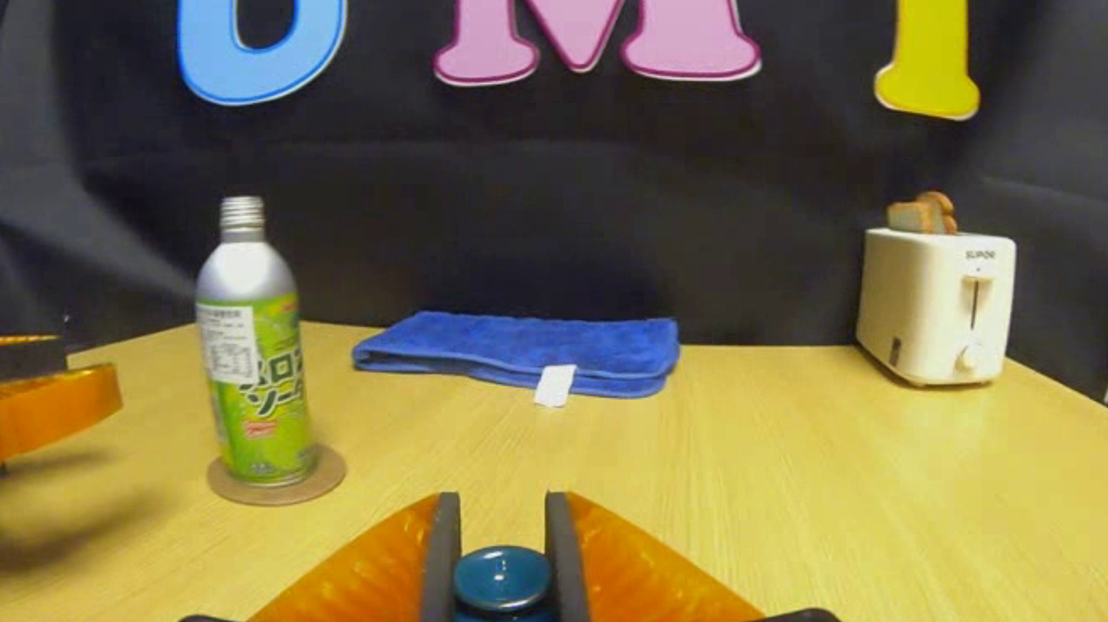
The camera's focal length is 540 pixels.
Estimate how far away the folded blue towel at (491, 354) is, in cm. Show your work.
Actual span: about 36.8 cm
Opposite edges: (353, 350), (676, 360)
Span in pixels = sqrt((676 - 353)^2 + (360 - 350)^2) = 323 px
Distance from the camera = focal length * actual span / span in pixels = 540 * 36.8 / 323 = 61.5 cm
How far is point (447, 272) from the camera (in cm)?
70.5
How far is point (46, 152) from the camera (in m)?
0.57
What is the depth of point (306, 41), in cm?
59.3
